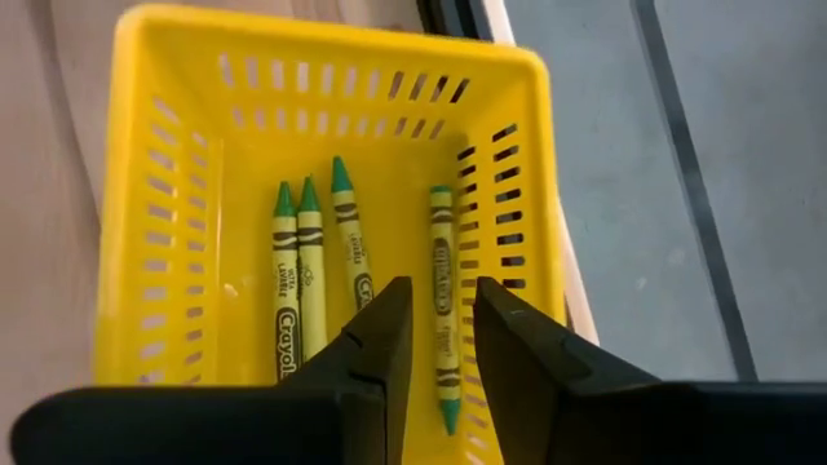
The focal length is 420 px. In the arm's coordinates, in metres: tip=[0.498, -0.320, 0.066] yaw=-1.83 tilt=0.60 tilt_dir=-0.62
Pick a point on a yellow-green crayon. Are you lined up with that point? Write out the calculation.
Yellow-green crayon: pixel (441, 191)
Spot straight below the gripper: (407, 305)
Offset right in the image ~ 0.012 m
Offset up in the image ~ 0.042 m
Image right, in the arm's axes = (cos(yaw), sin(yaw)) = (cos(-1.83), sin(-1.83)) = (-0.256, -0.967)
Image up, in the arm's axes = (-sin(yaw), cos(yaw)) = (0.967, -0.256)
Move = offset right * image right + offset up * image up = 0.012 * (-0.256, -0.967) + 0.042 * (0.967, -0.256) = (0.038, -0.022) m
Target = tip + move = (0.498, -0.320) + (0.038, -0.022) = (0.536, -0.342) m
Distance to move = sqrt(0.038**2 + (-0.022)**2) = 0.044 m
Lined up (within 0.02 m)? 0.044 >= 0.02, so no
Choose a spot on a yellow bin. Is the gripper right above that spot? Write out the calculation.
Yellow bin: pixel (253, 96)
Spot straight below the gripper: (407, 305)
Offset right in the image ~ -0.056 m
Offset up in the image ~ 0.063 m
Image right, in the arm's axes = (cos(yaw), sin(yaw)) = (cos(-1.83), sin(-1.83)) = (-0.256, -0.967)
Image up, in the arm's axes = (-sin(yaw), cos(yaw)) = (0.967, -0.256)
Move = offset right * image right + offset up * image up = -0.056 * (-0.256, -0.967) + 0.063 * (0.967, -0.256) = (0.075, 0.038) m
Target = tip + move = (0.498, -0.320) + (0.075, 0.038) = (0.573, -0.282) m
Distance to move = sqrt(0.075**2 + 0.038**2) = 0.084 m
Lined up (within 0.02 m)? 0.084 >= 0.02, so no
